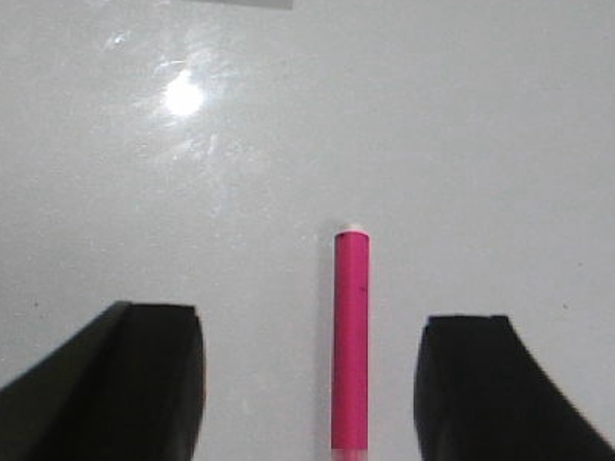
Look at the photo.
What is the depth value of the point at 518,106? 37.4 centimeters from the camera.
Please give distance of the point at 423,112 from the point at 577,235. Approximately 9.5 centimeters.
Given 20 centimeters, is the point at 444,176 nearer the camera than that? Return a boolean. False
